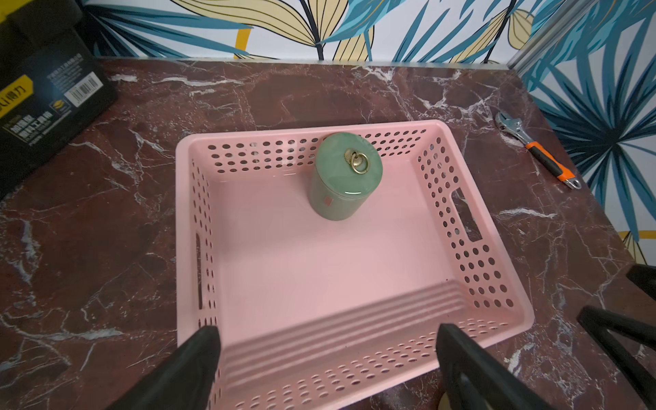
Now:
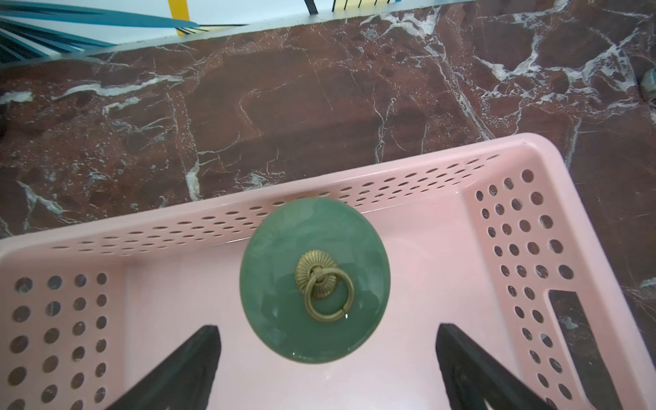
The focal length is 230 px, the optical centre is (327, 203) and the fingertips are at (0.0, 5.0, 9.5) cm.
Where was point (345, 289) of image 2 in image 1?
[366, 162]
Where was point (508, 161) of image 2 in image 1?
[430, 135]
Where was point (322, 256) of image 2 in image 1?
[356, 149]
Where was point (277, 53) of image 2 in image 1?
[303, 77]
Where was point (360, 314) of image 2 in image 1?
[372, 174]
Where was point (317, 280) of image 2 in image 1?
[355, 157]
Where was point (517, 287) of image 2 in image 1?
[439, 200]
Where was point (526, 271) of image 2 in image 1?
[442, 189]
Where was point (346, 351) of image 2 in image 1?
[366, 190]
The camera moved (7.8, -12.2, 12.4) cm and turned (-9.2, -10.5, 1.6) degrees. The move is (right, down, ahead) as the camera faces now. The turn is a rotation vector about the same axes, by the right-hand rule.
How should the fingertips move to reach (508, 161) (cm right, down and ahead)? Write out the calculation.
In image 1: (430, 135)
Lens distortion: small
Without the rotation = (430, 135) rotated by (9.2, 10.5, -1.6) degrees = (493, 78)
Disparity in y = 78 - 161 = -83 px
Pixels from centre = 78 - 203 = -125 px
Depth = (focal length * move down - pixels from centre * move ahead) / disparity = (230 * (-12.2) - (-125) * 12.4) / (-83) = (-2806 - (-1550)) / (-83) = -1256 / (-83) = 15.1 cm
Right of the camera ~ 11.9 cm
Down from the camera ~ -2.6 cm
From the fingertips = (right, down, depth) - fingertips = (11.9, -2.6, 15.1) - (0.0, 5.0, 9.5) = (11.9, -7.6, 5.6) cm
Is that point where the fingertips would close? no
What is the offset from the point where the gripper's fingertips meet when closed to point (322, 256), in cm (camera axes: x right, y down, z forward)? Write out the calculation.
In image 1: (356, 149)
Lens distortion: small, but non-square pixels can throw off triangulation
Depth ~ 11.2 cm
Right of the camera ~ -0.2 cm
Down from the camera ~ 2.4 cm
From the fingertips = (right, down, depth) - fingertips = (-0.2, 2.4, 11.2) - (0.0, 5.0, 9.5) = (-0.2, -2.6, 1.7) cm
Is that point where the fingertips would close? no
